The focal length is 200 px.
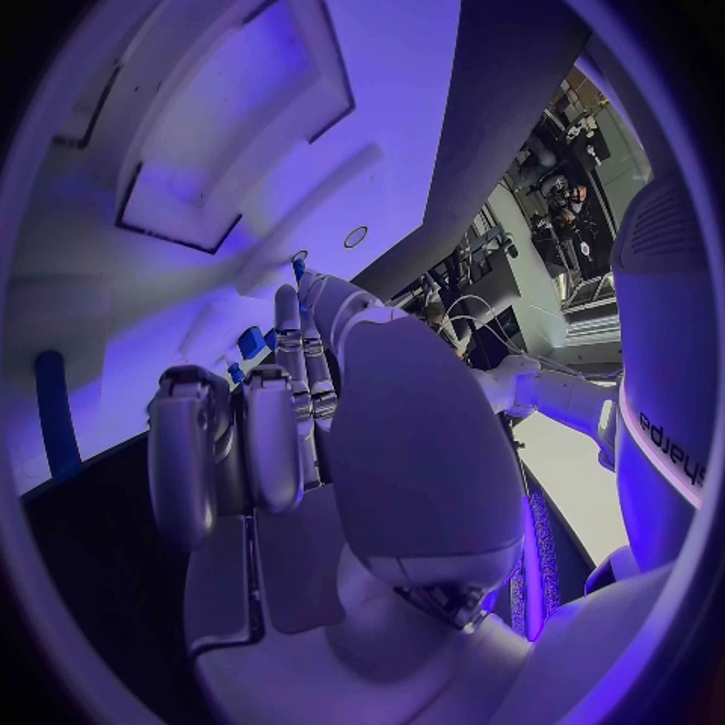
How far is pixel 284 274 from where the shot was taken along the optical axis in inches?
5.39

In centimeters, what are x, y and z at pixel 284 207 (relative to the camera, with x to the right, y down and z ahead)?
(-3.7, -6.4, 9.1)

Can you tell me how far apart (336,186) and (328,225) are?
2.7 cm

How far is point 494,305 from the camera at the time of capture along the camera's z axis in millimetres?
1251

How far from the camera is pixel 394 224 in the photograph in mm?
185

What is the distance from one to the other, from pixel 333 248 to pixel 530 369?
0.481 m

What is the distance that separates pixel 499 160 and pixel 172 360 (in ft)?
1.257

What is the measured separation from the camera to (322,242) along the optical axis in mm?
133

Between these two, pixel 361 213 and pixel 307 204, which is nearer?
pixel 307 204

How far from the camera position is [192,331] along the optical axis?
11.8 cm

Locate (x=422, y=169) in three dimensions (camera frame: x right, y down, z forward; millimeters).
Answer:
(51, -119, 127)

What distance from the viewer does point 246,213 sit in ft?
0.257

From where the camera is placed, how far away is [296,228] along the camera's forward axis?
0.104 meters

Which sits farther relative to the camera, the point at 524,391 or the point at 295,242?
the point at 524,391

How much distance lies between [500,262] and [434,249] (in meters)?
1.218

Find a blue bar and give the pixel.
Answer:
(56,416)

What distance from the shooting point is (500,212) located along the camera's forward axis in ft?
6.702

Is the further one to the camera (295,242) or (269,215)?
(295,242)
